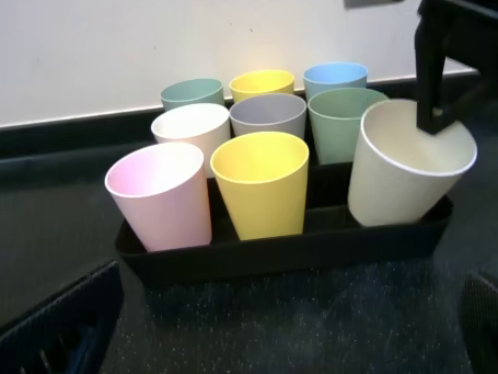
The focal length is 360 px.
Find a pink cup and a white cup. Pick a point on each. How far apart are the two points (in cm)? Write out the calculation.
Pink cup: pixel (155, 178), depth ≈ 29.7 cm
White cup: pixel (394, 174), depth ≈ 24.0 cm
Gap across the image ≈ 18.0 cm
Depth gap = 29.7 - 24.0 = 5.7 cm
Total distance = √(gap across the image² + depth gap²) = √(18.0² + 5.7²) = 18.9 cm
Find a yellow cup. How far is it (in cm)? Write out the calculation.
Location: (261, 160)
Edge pixels: (256, 133), (268, 236)
Size in pixels = √((268 - 256)² + (236 - 133)²) = 104 px
Real size ≈ 8.7 cm
Depth = focal length × real size / size in pixels = 360 × 8.7 / 104 = 30.1 cm
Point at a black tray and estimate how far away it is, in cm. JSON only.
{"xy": [336, 242], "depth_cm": 26.8}
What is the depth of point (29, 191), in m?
0.43
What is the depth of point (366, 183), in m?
0.26
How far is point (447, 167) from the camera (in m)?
0.26
